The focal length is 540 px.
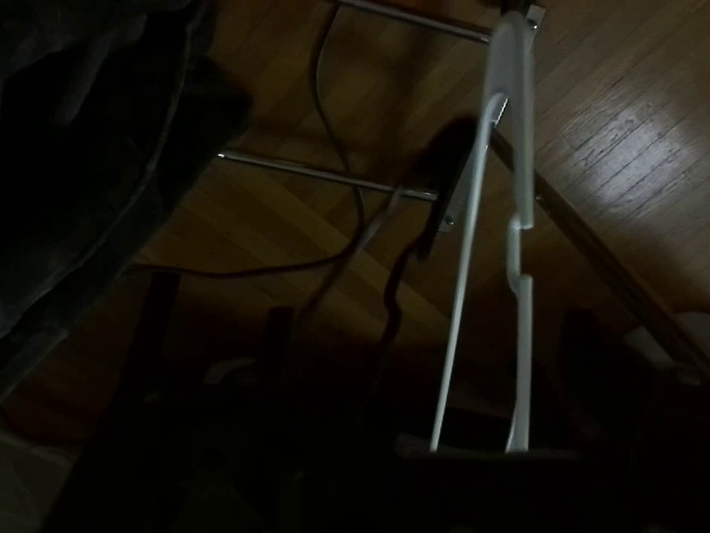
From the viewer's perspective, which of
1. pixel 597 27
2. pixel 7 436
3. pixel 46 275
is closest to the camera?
pixel 46 275

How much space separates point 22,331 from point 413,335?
0.88 m

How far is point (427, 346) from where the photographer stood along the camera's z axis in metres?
1.22

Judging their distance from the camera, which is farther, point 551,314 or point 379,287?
point 551,314

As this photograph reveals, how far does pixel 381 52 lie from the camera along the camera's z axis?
88.0 cm

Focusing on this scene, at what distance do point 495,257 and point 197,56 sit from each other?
0.69 m

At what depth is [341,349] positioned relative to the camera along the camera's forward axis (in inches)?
46.87

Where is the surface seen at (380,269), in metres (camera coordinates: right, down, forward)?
(0.050, 0.005, 1.095)

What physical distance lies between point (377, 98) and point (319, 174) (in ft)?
0.53

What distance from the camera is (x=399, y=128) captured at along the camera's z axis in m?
0.95

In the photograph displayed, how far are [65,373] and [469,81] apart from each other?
101.8 centimetres

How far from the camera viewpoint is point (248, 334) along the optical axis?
1139 millimetres

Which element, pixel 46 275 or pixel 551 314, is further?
pixel 551 314

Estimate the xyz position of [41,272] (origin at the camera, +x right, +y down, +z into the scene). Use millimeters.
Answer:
(-221, 4, 371)

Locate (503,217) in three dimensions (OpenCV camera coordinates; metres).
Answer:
(0.290, -0.096, 1.083)

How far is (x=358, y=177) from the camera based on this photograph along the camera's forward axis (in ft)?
3.22

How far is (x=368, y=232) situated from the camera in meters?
1.04

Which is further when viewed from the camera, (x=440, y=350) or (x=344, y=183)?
(x=440, y=350)

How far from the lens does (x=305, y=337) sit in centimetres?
116.0

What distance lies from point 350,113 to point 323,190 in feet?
0.47

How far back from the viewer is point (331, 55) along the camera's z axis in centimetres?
87.1

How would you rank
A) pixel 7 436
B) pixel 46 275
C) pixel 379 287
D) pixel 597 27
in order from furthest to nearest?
pixel 7 436 → pixel 379 287 → pixel 597 27 → pixel 46 275

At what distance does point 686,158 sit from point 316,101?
71.6cm
